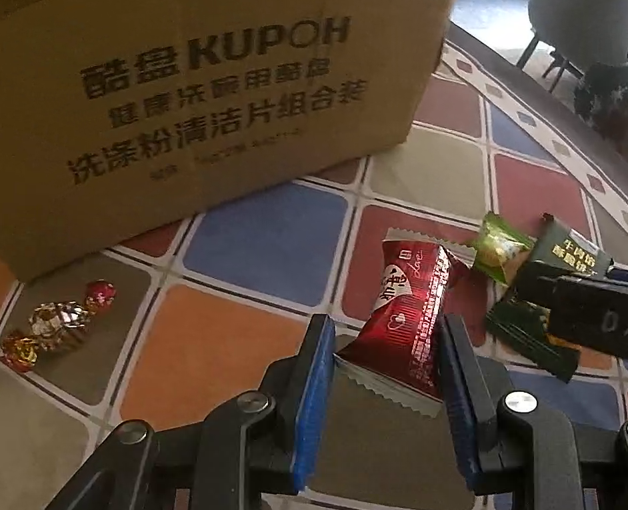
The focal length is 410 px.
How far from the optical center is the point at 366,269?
0.190 metres

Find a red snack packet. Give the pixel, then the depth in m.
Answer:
(411, 303), 0.116 m

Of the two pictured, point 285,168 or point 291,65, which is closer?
point 291,65

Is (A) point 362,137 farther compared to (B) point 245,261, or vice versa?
(A) point 362,137

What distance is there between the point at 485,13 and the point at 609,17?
167.5 cm

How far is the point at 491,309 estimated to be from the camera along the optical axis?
0.582 ft

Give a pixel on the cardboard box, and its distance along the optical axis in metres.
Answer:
(177, 63), 0.124 metres

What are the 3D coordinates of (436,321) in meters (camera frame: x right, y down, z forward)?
(0.035, 0.019, 0.114)

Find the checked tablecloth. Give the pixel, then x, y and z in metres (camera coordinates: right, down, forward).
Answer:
(231, 249), at (-0.039, -0.002, 0.190)

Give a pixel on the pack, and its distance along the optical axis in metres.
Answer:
(531, 336), 0.167 metres

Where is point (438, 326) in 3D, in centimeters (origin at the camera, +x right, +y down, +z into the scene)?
(3.5, 2.1, 11.2)

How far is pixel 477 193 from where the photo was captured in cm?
22.3

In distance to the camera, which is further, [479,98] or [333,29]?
[479,98]

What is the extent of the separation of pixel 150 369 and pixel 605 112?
1.955 feet

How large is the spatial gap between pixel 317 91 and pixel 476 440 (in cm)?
14.7

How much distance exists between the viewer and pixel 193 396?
0.498 feet

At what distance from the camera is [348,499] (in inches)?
5.25

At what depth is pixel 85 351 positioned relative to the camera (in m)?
0.156

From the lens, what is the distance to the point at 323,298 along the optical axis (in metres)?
0.180

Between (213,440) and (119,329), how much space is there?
0.113 meters

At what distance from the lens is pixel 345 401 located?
0.509 ft
